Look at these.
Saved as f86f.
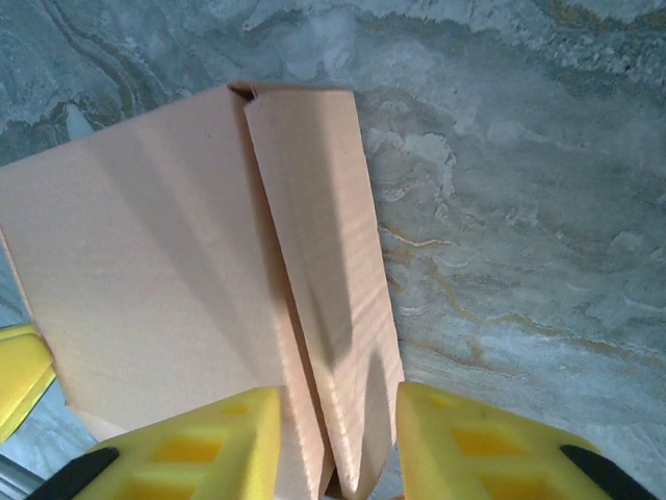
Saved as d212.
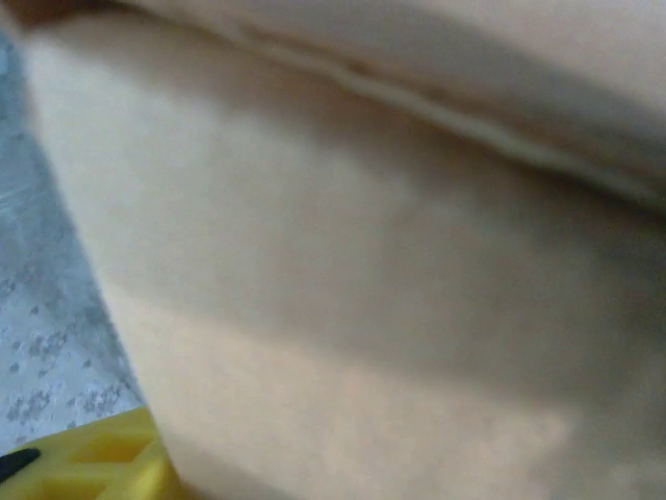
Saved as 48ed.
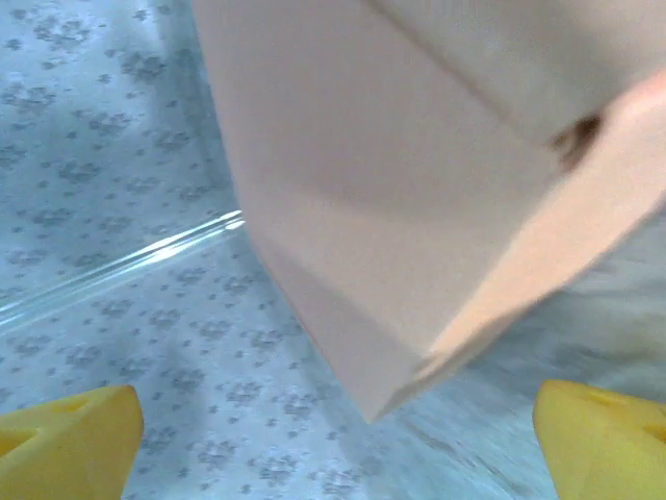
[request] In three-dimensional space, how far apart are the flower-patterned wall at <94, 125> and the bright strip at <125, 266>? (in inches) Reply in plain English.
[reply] Around 10.7 in, point to point.
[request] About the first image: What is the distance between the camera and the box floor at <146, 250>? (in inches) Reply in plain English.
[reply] Estimated at 4.4 in.
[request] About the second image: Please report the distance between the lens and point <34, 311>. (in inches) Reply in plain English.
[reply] 24.0 in or so.
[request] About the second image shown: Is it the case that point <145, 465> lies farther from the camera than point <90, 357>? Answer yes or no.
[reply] No.
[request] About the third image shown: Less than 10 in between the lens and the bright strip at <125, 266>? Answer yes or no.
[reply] No.
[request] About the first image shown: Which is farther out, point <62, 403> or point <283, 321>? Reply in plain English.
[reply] Point <62, 403>, by depth.
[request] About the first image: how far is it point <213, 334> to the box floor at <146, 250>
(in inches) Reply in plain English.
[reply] Around 1.2 in.
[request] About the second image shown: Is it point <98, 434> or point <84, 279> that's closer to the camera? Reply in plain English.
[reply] Point <98, 434> is closer.
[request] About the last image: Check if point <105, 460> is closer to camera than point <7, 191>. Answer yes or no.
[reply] Yes.
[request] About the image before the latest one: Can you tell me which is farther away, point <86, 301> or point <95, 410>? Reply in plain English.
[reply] Point <95, 410>.
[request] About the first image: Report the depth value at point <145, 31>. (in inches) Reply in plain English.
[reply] 5.7 in, roughly.
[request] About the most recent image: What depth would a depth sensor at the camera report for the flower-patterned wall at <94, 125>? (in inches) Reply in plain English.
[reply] Roughly 20.4 in from the viewpoint.
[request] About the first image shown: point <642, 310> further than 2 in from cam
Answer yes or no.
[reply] Yes.
